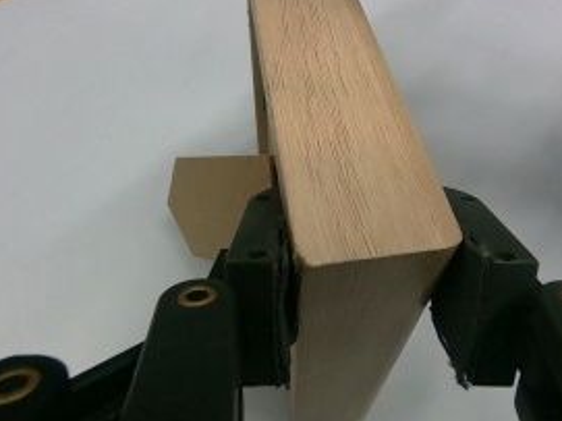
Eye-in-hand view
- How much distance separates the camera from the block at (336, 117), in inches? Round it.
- I'd say 3 in.
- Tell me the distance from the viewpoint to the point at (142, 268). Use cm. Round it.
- Maybe 20 cm.
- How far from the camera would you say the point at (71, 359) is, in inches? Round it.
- 7 in from the camera.
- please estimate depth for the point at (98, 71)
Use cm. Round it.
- About 29 cm.
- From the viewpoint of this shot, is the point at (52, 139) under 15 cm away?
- Nope.
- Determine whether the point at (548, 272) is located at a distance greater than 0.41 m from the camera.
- Nope.
